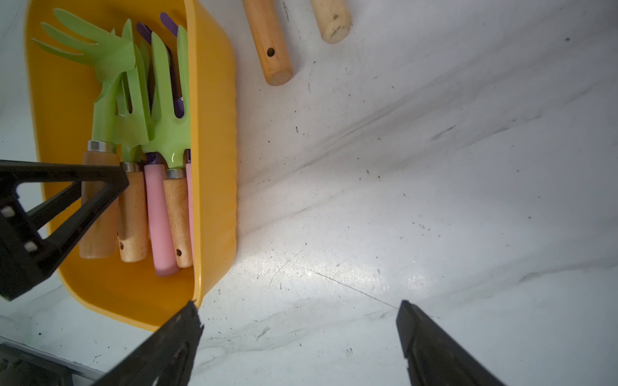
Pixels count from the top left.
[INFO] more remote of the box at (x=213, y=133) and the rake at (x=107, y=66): rake
